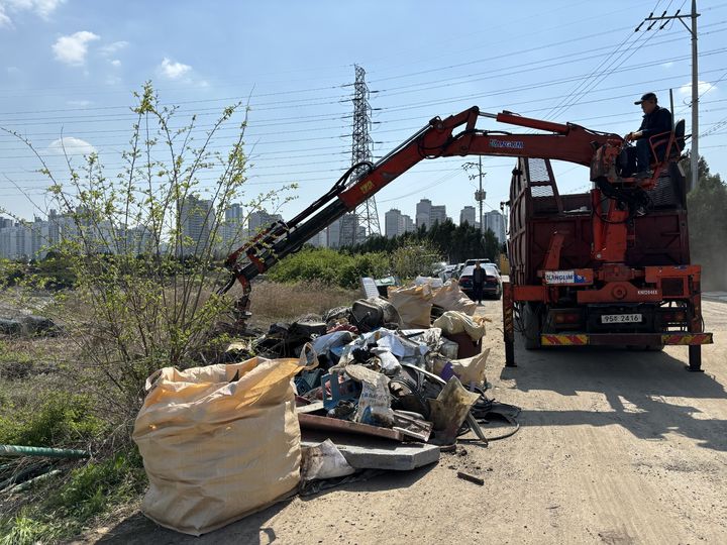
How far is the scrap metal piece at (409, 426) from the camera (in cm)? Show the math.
Edges: (393, 419), (431, 431)
True size ≈ 35.1 cm
Size in pixels = √((431 − 393)² + (431 − 419)²) = 40 px
Focal length ≈ 540 px
Depth = focal length × true size ÷ size in pixels = 540 × 35.1 ÷ 40 = 473.9 cm
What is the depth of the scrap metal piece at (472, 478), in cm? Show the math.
Edges: (456, 473), (484, 483)
True size ≈ 21.9 cm
Size in pixels = √((484 − 456)² + (483 − 473)²) = 30 px
Depth = focal length × true size ÷ size in pixels = 540 × 21.9 ÷ 30 = 394.2 cm
